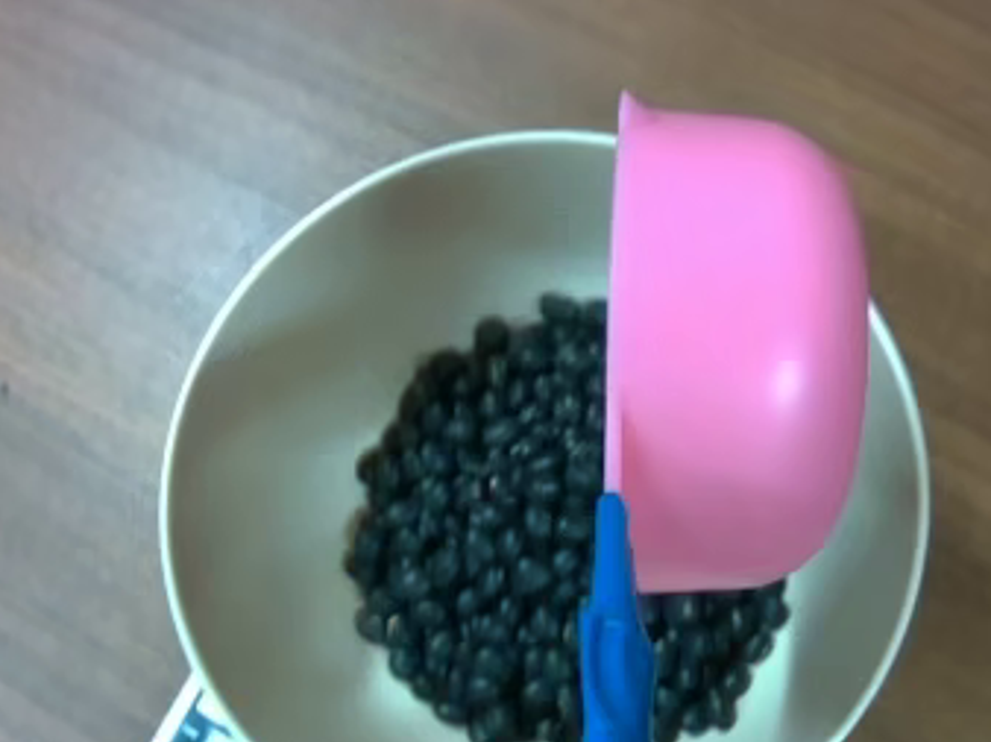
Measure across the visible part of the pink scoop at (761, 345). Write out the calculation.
Real size ≈ 3.6 cm
Endpoints: (610, 342), (865, 348)
Apparent size = √((865 - 610)² + (348 - 342)²) = 255 px
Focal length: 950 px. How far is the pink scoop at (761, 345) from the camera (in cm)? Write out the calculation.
Distance from the camera = focal length · real size / apparent size = 950 · 3.6 / 255 = 13.4 cm
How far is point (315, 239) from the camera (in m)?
0.221
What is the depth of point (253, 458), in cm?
23.4
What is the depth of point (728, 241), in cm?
13.1
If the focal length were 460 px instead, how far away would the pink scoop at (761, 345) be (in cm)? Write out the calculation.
Distance from the camera = focal length · real size / apparent size = 460 · 3.6 / 255 = 6.5 cm
